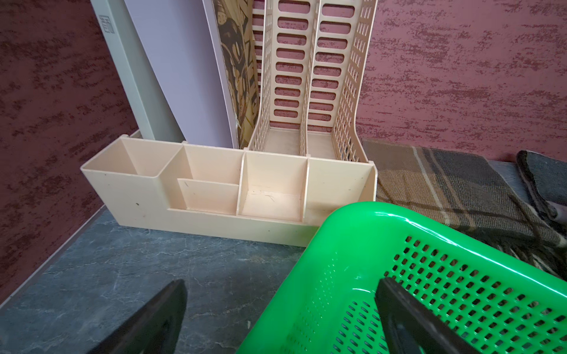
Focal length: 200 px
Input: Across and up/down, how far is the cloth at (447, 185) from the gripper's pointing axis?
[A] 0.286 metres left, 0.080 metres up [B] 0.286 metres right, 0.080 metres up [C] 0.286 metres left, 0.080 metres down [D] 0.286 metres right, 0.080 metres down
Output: D
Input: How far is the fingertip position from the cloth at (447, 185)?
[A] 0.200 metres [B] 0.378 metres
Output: B
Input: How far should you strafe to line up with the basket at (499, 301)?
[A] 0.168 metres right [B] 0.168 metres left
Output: A
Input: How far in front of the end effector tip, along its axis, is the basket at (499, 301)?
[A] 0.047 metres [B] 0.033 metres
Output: B
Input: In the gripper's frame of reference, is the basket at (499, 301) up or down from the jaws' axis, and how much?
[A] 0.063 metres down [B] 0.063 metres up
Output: A
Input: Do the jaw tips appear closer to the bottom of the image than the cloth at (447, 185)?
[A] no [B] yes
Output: B
